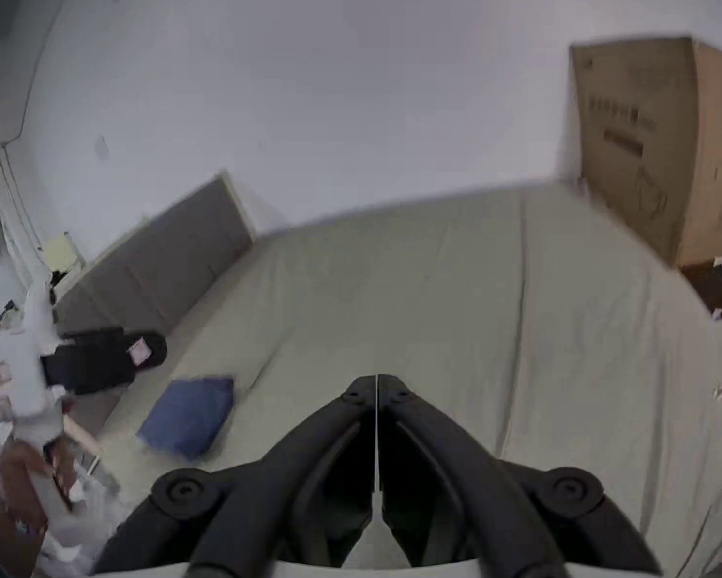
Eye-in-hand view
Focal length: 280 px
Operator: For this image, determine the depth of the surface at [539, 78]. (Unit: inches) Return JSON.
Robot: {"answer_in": 23.6}
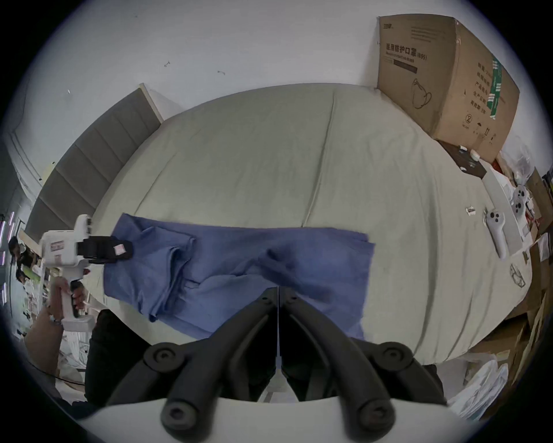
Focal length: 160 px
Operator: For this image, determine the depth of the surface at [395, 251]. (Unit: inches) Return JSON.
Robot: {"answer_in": 8.0}
